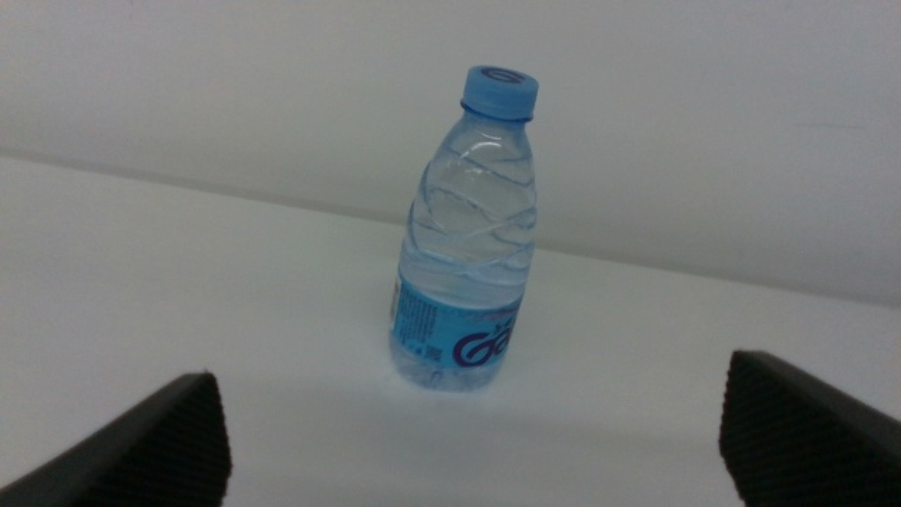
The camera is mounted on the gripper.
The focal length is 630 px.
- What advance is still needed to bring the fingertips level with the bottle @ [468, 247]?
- 17.0 centimeters
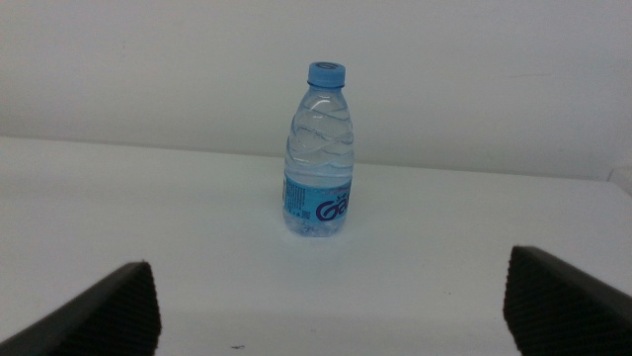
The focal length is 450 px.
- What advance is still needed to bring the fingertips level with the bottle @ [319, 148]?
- 27.1 centimeters
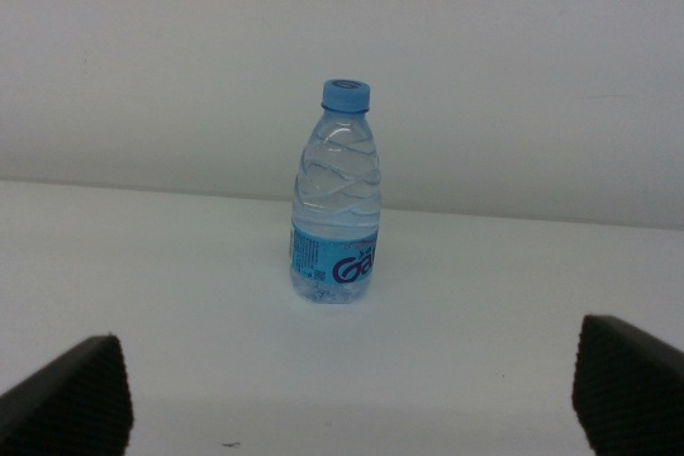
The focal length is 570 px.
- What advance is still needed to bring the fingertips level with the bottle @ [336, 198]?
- 27.0 centimeters
